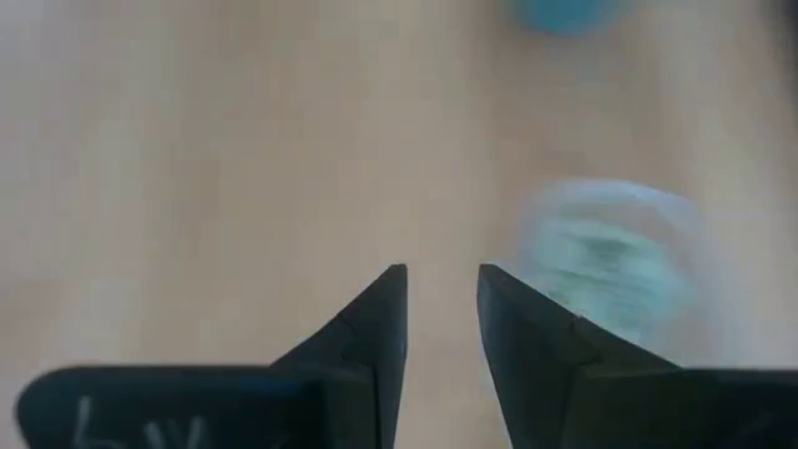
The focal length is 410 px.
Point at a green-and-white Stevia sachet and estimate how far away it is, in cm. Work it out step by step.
Position in the image: (607, 273)
Edges: (537, 238), (674, 307)
Apparent span = √((674 - 537)² + (307 - 238)²) = 153 px
Real span ≈ 8.8 cm
Depth = focal length · real span / apparent span = 410 · 8.8 / 153 = 23.6 cm
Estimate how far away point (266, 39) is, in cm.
25.9
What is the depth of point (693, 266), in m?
0.247
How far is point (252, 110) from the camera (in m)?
0.245
